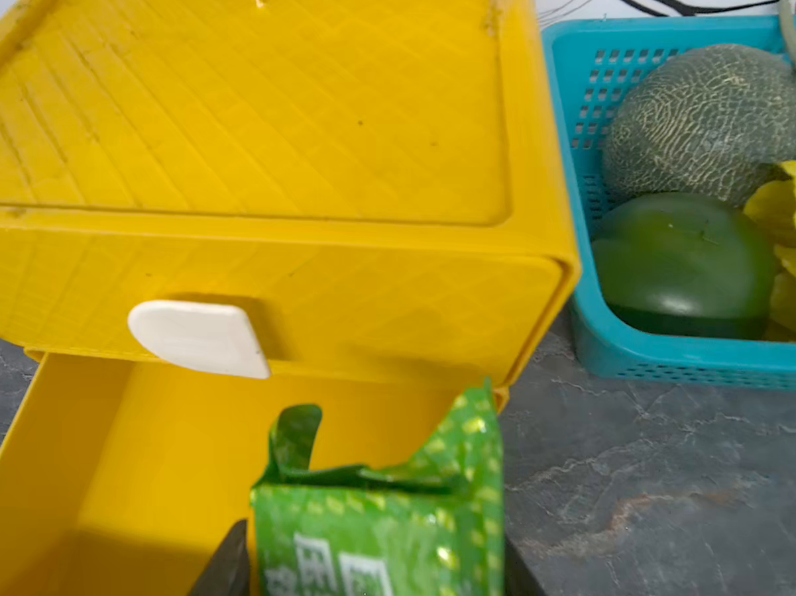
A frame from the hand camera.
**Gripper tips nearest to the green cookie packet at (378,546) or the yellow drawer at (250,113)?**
green cookie packet

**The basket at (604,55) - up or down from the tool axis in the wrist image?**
up

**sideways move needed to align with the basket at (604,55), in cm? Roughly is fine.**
right: 18

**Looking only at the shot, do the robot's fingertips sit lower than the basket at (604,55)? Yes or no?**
Yes.

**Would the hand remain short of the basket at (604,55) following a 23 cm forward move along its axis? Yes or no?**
Yes.

